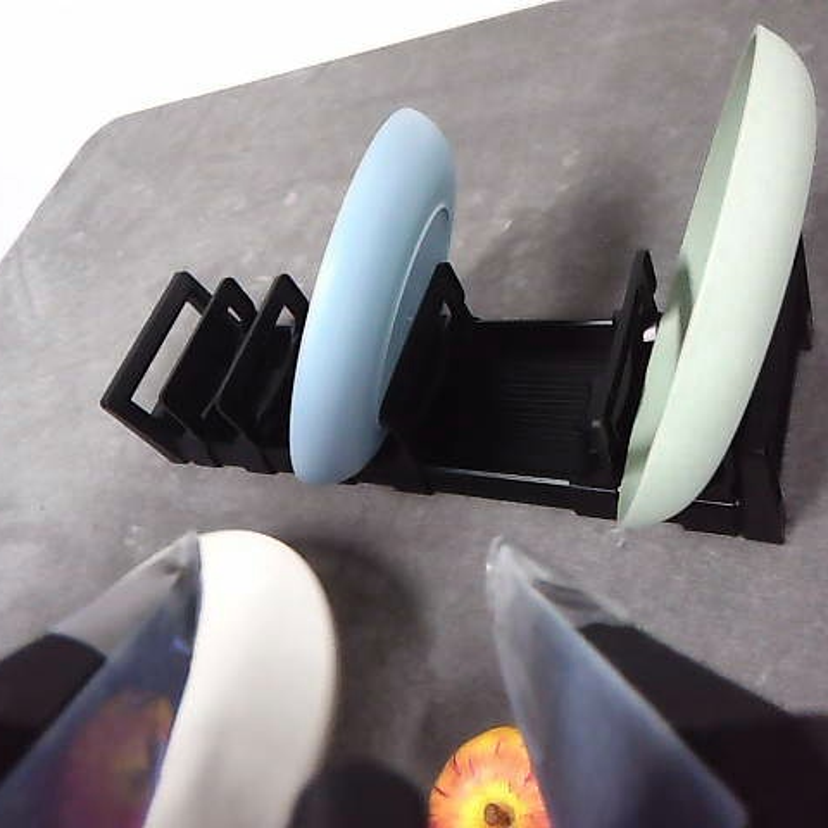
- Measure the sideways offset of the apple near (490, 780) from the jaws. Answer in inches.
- Right: 2.1 in
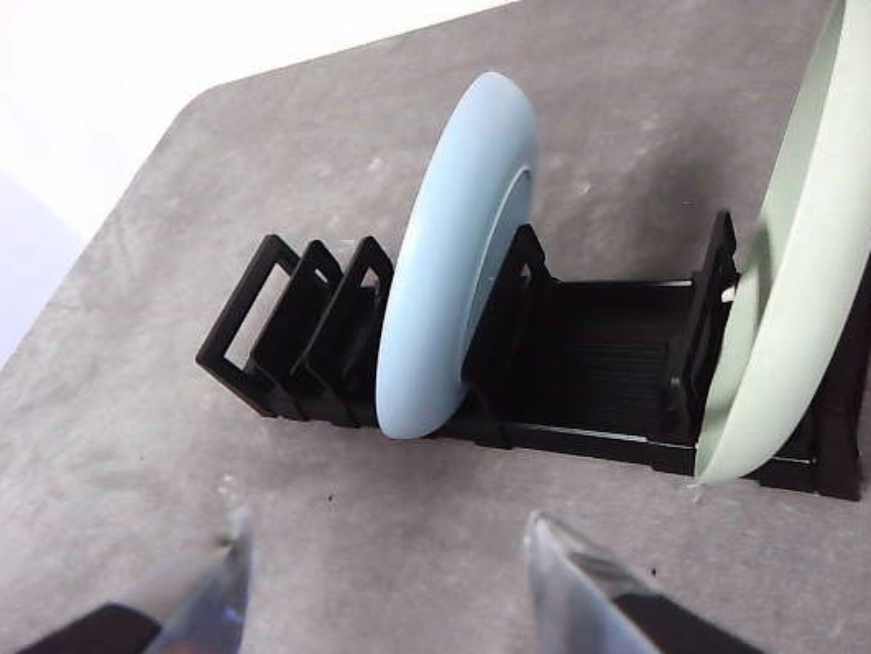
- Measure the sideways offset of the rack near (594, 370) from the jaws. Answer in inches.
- Right: 4.7 in
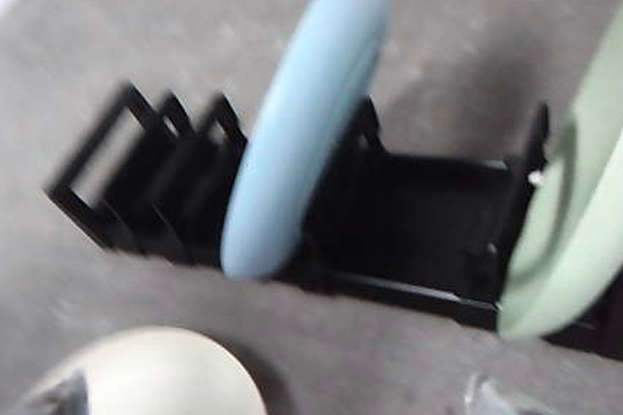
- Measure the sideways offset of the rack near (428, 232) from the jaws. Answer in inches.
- Right: 3.9 in
